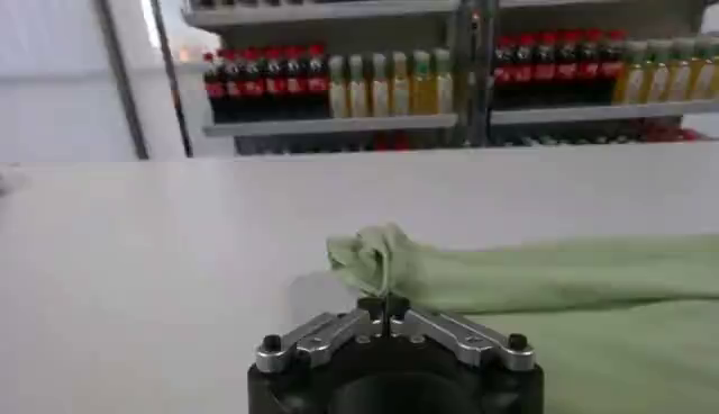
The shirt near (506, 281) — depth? approx. 26.3 cm
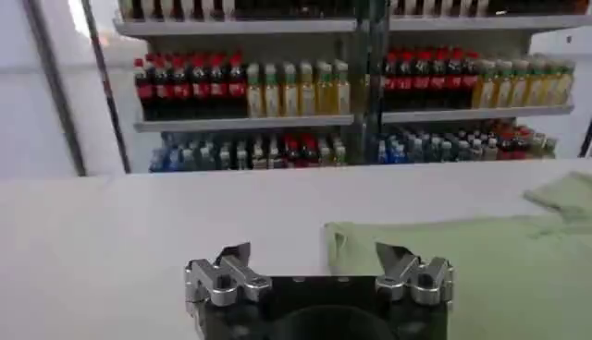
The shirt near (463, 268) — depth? approx. 32.7 cm
